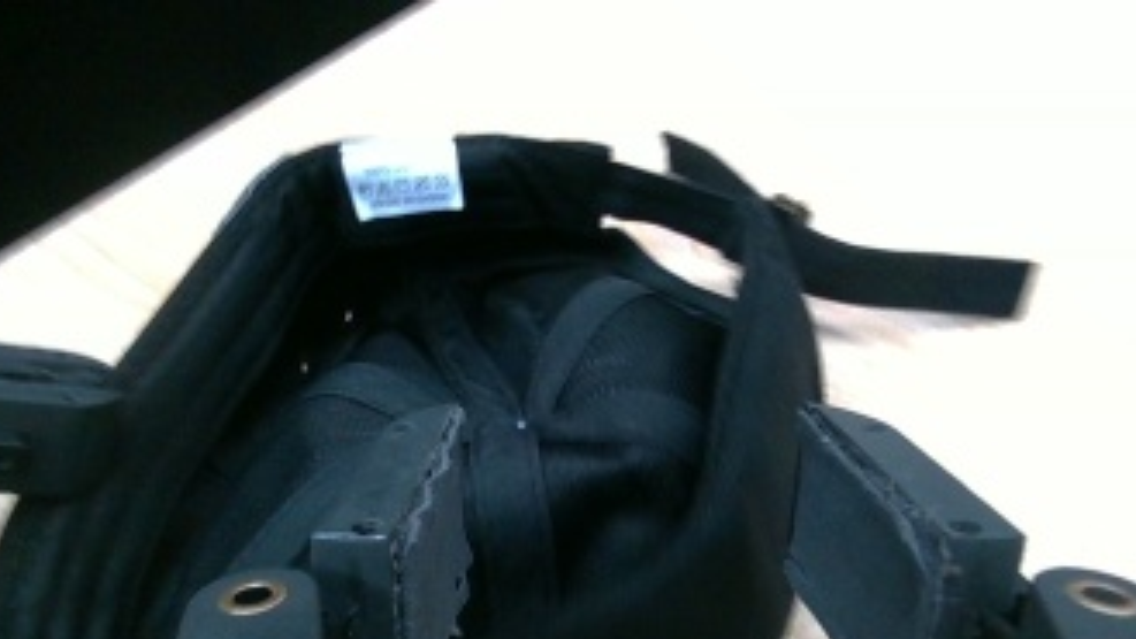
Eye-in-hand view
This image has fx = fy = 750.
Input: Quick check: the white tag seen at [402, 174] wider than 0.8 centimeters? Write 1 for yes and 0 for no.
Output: 1
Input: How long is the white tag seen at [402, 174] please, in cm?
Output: ~3.0 centimeters
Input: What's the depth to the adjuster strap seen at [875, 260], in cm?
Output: ~21.2 centimeters
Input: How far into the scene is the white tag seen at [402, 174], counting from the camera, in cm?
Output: ~20.1 centimeters
